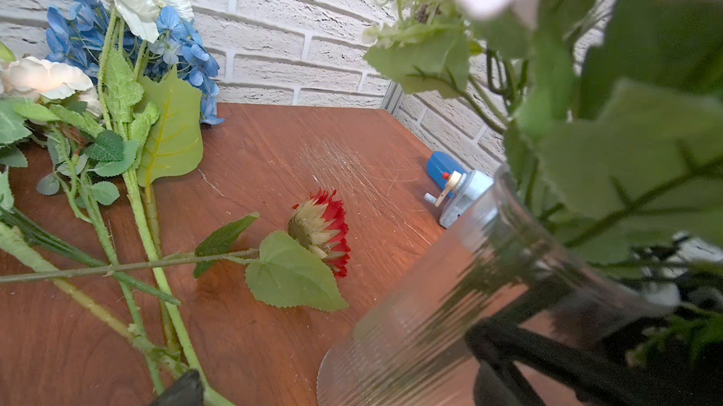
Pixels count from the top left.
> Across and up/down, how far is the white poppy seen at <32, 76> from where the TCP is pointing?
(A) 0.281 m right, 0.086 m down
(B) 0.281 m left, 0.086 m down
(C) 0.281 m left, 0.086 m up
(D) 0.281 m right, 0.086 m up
C
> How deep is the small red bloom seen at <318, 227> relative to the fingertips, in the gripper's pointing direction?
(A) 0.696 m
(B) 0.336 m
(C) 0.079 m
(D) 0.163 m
D
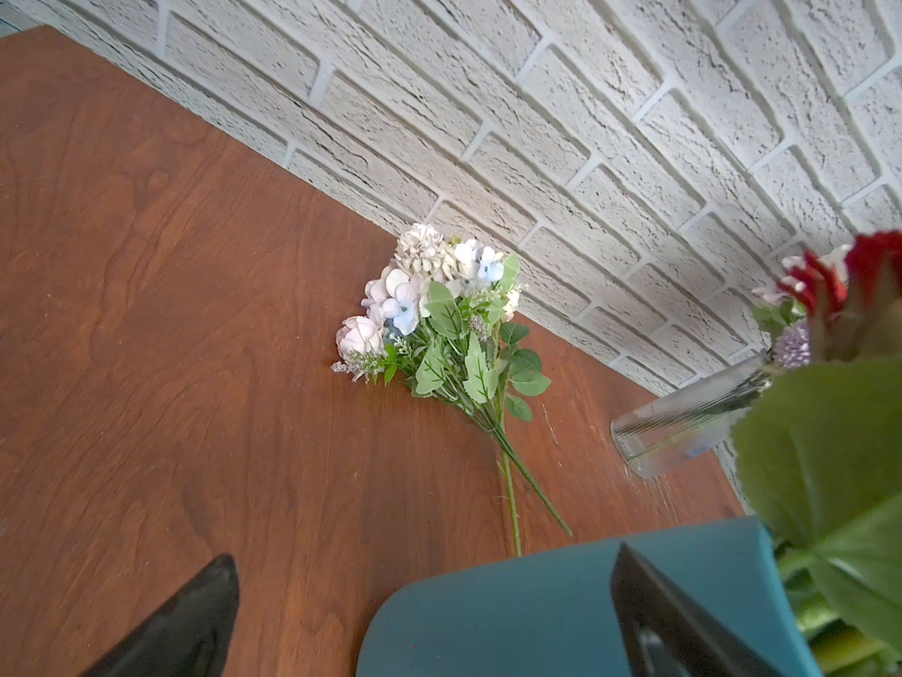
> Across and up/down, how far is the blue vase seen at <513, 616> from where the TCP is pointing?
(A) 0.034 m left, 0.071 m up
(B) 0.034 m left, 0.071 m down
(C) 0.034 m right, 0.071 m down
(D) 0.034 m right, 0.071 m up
C
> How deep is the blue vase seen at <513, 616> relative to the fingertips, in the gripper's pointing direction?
0.029 m.
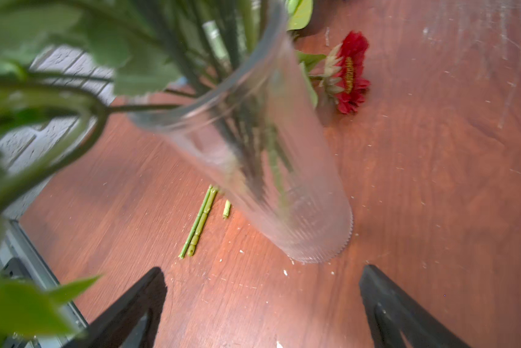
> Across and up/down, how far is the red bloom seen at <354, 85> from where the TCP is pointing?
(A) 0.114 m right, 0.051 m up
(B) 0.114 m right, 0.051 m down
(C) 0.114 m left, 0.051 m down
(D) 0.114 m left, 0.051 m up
A
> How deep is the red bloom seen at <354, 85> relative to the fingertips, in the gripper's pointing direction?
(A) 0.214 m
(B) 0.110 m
A
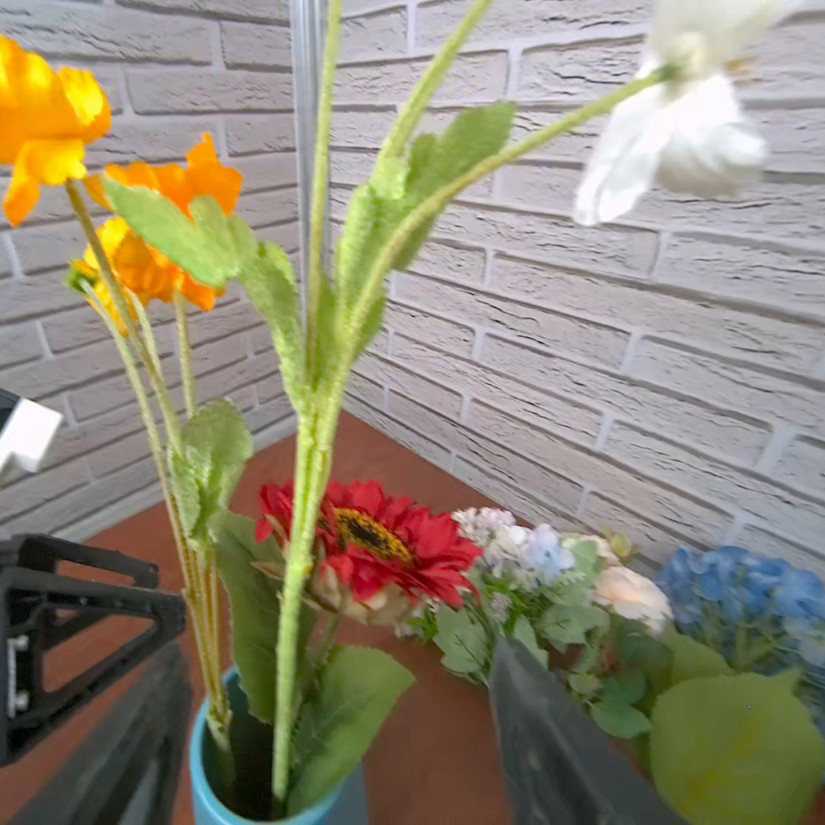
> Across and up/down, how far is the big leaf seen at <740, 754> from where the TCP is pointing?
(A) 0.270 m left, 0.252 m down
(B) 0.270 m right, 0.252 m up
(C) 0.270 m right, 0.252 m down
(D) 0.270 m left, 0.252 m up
C
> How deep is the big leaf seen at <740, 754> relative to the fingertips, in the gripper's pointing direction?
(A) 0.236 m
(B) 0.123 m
B
